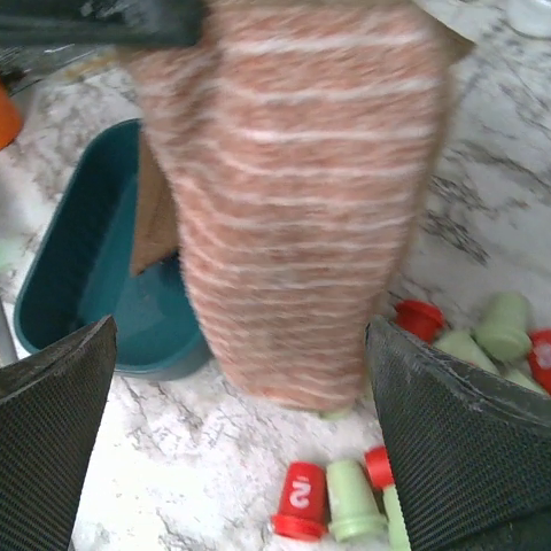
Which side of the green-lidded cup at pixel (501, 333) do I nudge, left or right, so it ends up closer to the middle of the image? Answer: right
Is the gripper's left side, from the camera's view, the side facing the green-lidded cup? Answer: no
